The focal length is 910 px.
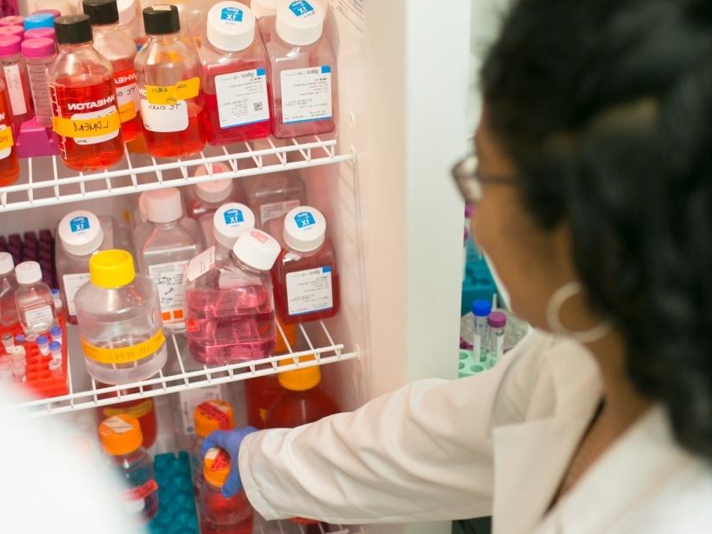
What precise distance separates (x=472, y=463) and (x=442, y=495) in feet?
0.23

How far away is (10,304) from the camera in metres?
1.40

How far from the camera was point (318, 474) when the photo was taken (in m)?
1.23

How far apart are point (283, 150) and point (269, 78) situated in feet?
0.37

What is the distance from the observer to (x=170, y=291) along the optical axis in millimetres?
1396

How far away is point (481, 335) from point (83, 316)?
634 millimetres

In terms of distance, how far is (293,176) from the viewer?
1.58m

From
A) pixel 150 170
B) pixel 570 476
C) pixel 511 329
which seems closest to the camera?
pixel 570 476

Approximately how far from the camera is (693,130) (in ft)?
1.97

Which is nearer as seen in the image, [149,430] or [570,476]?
[570,476]

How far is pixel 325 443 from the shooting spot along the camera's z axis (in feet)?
3.96

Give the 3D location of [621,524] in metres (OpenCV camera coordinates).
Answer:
(0.23, 0.23, 0.80)

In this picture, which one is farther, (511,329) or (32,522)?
(511,329)

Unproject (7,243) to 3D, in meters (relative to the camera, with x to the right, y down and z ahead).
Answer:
(-0.60, -0.04, 1.55)

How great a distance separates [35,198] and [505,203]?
0.97m

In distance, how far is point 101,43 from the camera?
4.08 ft

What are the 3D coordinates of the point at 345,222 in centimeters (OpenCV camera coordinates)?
(-2, -7, 140)

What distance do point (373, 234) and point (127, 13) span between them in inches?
19.6

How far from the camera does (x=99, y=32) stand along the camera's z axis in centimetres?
124

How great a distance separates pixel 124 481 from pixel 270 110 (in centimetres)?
73

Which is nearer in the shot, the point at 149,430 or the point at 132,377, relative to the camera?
the point at 132,377

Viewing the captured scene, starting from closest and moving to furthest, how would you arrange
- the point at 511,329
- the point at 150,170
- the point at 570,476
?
the point at 570,476
the point at 150,170
the point at 511,329

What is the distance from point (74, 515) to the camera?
73cm
